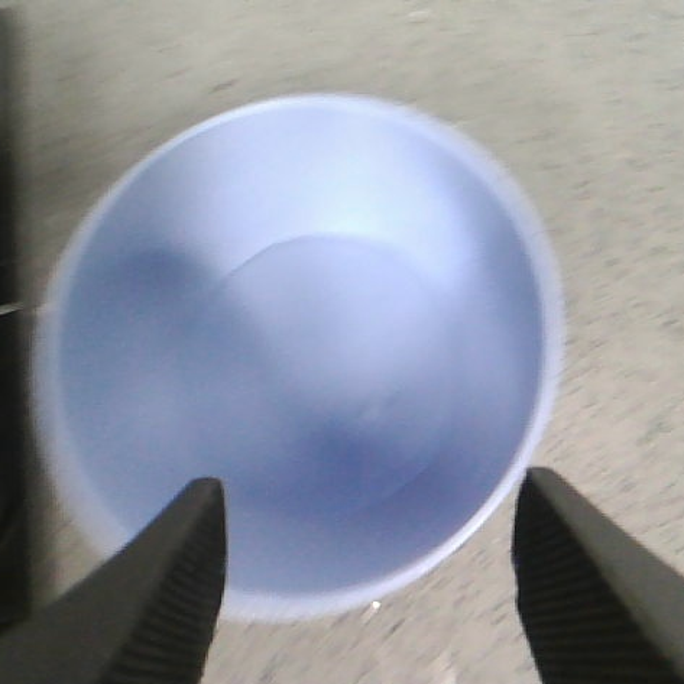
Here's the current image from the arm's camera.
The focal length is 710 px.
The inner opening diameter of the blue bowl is 14.4 cm.
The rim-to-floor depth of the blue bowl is 6.6 cm.
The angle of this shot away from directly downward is 17 deg.
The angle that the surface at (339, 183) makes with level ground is 72 deg.
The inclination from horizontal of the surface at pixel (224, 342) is 12 deg.
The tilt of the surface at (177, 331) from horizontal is 64 deg.
